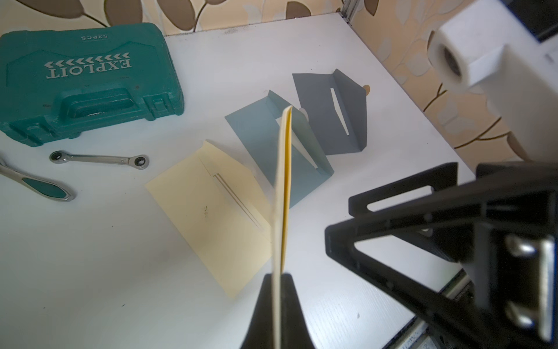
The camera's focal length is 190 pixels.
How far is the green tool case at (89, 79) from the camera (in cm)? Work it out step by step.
Physical size ≈ 17.7 cm
Endpoints: (86, 29), (92, 128)
Apparent size = √((92 - 86)² + (128 - 29)²) = 99 px
Depth = focal length × physical size / apparent size = 190 × 17.7 / 99 = 34.0 cm
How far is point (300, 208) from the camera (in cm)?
34.6
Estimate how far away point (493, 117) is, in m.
0.452
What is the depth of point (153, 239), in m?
0.288
